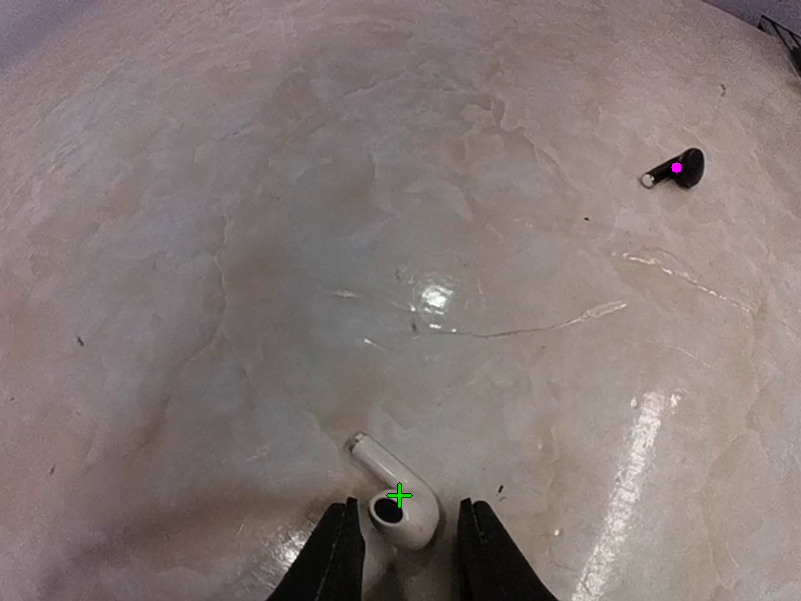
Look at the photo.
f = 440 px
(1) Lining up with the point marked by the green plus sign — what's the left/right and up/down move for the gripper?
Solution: Left: 0.2 centimeters and up: 0.3 centimeters.
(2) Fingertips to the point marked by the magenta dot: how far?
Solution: Approximately 16.7 centimeters.
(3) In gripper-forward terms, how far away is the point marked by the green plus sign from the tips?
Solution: Approximately 0.5 centimeters.
